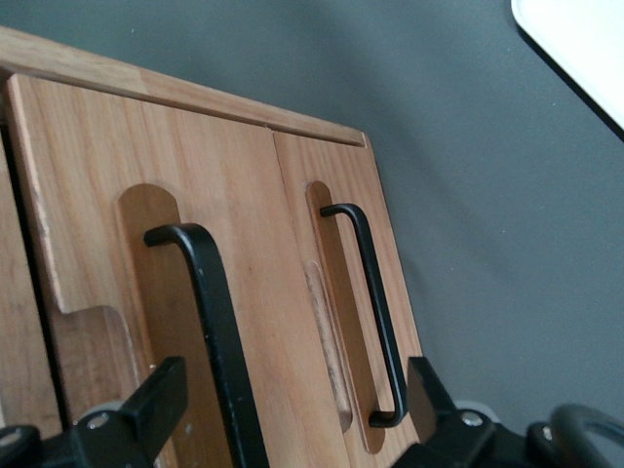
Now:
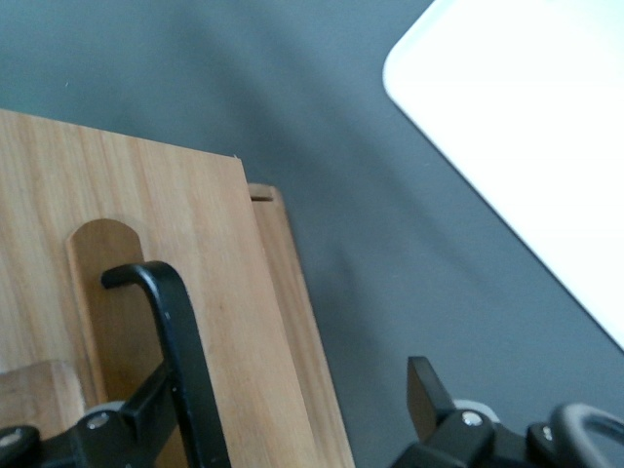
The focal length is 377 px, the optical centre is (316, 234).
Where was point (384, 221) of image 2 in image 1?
[494, 170]
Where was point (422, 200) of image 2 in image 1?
[544, 145]
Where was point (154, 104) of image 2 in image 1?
[228, 47]
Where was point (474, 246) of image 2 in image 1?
[608, 197]
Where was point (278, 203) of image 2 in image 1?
[369, 150]
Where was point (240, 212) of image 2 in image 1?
moved
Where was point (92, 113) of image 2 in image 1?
[159, 60]
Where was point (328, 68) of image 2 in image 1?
out of view
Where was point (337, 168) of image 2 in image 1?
[440, 110]
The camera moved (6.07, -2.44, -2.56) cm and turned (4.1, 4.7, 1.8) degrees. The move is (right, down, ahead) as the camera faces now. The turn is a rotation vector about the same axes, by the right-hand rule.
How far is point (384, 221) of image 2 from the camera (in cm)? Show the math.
Match in image 1: (494, 170)
Lens distortion: small
With the camera's turn undone = (494, 170) rotated by (-4.1, -4.7, -1.8) degrees = (454, 194)
Disparity in x = 454 − 384 = 70 px
Pixels from centre = 454 − 316 = 138 px
Depth = (focal length × move right − pixels from centre × move ahead) ÷ disparity = (377 × 6.07 − 138 × (-2.56)) ÷ 70 = (2288.39 − (-353.28)) ÷ 70 = 2641.67 ÷ 70 = 37.7 cm
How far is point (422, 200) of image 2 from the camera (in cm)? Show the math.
Match in image 1: (544, 145)
Lens distortion: small
With the camera's turn undone = (544, 145) rotated by (-4.1, -4.7, -1.8) degrees = (499, 170)
Disparity in x = 499 − 422 = 77 px
Pixels from centre = 499 − 316 = 183 px
Depth = (focal length × move right − pixels from centre × move ahead) ÷ disparity = (377 × 6.07 − 183 × (-2.56)) ÷ 77 = (2288.39 − (-468.48)) ÷ 77 = 2756.87 ÷ 77 = 35.8 cm
